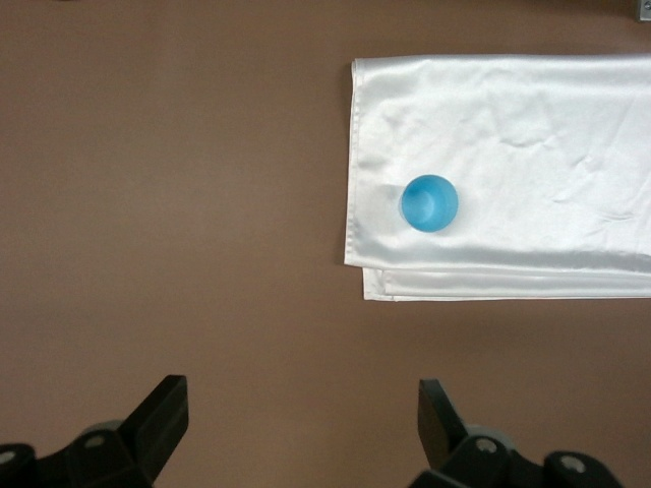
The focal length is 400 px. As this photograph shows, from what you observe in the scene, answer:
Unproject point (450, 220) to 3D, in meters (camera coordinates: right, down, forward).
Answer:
(0.176, -0.041, 0.571)

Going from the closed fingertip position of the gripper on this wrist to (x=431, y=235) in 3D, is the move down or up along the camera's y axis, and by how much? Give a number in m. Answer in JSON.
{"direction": "up", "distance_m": 0.082}

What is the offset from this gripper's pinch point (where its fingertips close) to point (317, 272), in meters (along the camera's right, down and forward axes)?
(-0.006, -0.025, 0.440)

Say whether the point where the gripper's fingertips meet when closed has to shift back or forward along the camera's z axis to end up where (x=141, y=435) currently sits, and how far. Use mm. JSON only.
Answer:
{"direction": "back", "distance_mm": 49}

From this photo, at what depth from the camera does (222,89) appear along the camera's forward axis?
1.954 ft

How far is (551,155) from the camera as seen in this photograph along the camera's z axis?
586 millimetres

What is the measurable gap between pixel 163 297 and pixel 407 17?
0.565m

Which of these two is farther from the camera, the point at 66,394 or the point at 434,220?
the point at 66,394

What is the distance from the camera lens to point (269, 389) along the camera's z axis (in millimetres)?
613

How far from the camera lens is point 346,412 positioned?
0.612 meters

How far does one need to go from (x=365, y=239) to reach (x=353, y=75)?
238 millimetres

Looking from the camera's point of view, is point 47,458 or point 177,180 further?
point 177,180

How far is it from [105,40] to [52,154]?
0.193 metres

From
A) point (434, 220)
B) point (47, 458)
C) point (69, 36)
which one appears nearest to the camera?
point (47, 458)

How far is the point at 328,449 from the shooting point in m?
0.615

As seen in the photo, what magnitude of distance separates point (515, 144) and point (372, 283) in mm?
297

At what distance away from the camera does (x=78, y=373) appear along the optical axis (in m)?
0.619

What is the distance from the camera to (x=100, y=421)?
24.47 inches

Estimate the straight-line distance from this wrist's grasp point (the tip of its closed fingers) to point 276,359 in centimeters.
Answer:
46.6

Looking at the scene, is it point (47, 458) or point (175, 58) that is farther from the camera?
point (175, 58)

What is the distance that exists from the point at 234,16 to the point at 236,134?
0.582 ft

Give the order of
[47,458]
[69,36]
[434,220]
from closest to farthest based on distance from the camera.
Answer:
[47,458] → [434,220] → [69,36]

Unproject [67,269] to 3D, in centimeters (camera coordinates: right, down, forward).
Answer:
(-40.9, 3.4, 61.2)

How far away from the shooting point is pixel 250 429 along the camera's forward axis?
61.7cm

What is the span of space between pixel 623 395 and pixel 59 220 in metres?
0.913

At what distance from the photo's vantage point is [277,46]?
0.591 meters

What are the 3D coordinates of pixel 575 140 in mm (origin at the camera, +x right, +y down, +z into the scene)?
(368, -161, 584)
